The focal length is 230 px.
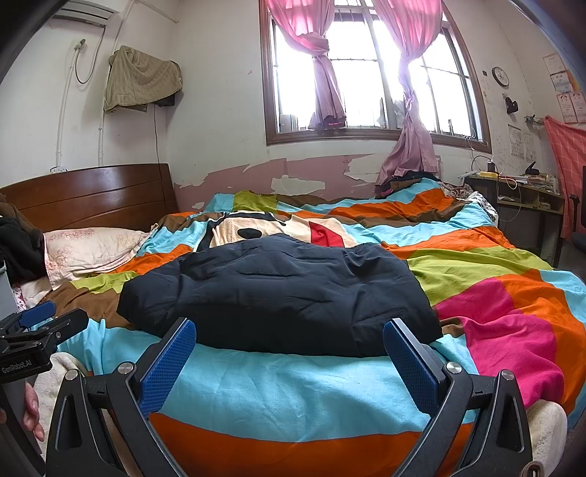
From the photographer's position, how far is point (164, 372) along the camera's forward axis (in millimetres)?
74

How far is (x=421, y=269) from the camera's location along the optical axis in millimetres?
447

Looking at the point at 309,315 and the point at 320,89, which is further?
the point at 320,89

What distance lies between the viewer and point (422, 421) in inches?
5.82

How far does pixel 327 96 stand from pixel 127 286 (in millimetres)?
1509

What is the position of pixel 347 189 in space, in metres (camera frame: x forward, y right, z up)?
(1.471, 0.395, 0.452)

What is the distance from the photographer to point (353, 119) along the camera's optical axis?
52.81 inches

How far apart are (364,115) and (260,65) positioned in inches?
34.63

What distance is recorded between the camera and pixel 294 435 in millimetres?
170

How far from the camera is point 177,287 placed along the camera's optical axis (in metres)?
0.372

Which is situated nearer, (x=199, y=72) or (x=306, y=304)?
(x=306, y=304)

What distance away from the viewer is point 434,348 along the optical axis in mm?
234

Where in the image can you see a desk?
(520, 198)

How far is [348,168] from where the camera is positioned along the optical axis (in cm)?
142.0

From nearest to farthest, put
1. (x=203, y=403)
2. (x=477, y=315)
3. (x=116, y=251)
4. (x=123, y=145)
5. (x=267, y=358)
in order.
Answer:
(x=203, y=403), (x=267, y=358), (x=477, y=315), (x=116, y=251), (x=123, y=145)

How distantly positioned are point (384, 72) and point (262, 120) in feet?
3.283

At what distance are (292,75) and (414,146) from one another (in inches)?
40.09

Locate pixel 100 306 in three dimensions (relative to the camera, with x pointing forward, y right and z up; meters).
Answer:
(0.397, -0.464, -0.124)
